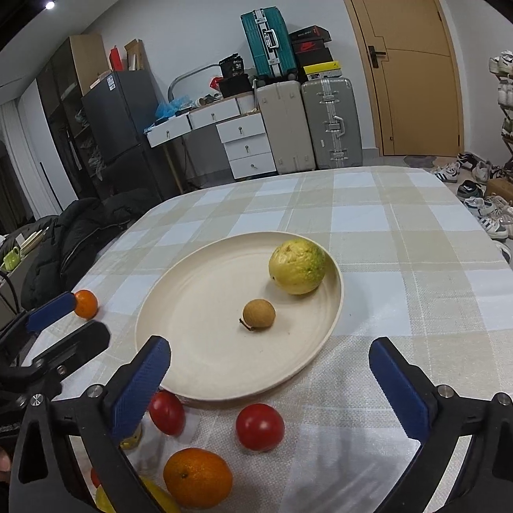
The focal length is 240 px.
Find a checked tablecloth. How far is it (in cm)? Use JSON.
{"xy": [436, 276], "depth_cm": 19.7}
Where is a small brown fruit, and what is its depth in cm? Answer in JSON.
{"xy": [259, 313], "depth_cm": 18.9}
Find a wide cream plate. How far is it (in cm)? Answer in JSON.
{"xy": [195, 355], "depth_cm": 19.7}
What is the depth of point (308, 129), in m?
1.708
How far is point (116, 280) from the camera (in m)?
0.347
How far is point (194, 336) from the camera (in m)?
0.214
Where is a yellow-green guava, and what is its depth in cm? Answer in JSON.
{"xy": [297, 266], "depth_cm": 19.3}
